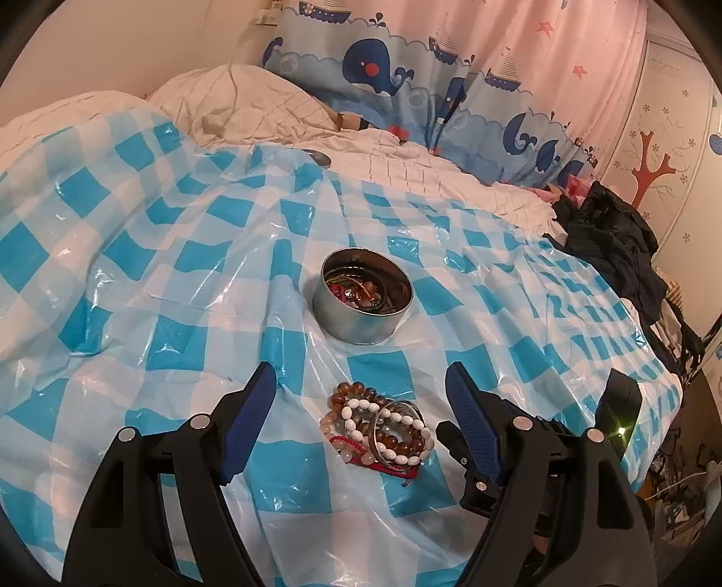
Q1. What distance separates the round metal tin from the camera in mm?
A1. Roughly 251 millimeters.

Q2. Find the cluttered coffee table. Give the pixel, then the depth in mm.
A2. No cluttered coffee table in this image.

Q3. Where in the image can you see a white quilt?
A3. (253, 104)

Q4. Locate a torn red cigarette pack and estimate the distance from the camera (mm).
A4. No torn red cigarette pack in this image.

